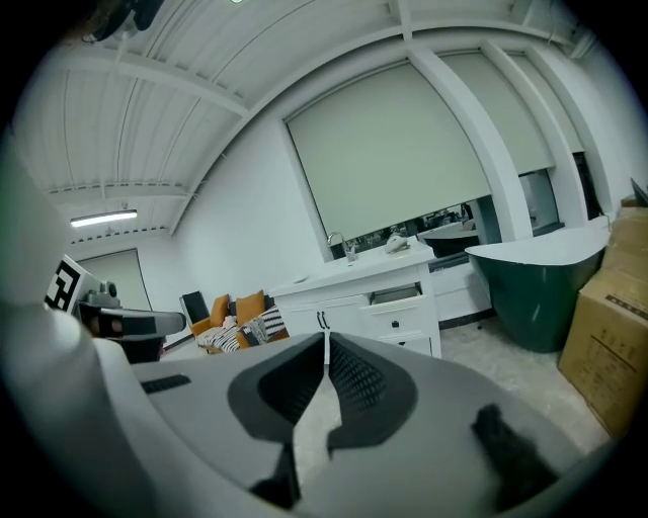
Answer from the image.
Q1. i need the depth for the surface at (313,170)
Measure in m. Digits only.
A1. 1.477

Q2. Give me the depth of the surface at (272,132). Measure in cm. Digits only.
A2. 138.6

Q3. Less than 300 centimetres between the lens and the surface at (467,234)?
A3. yes

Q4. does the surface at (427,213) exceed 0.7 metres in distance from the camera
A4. yes

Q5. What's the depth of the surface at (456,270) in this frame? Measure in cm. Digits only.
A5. 106.3

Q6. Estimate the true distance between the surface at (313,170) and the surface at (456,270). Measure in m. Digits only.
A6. 1.661

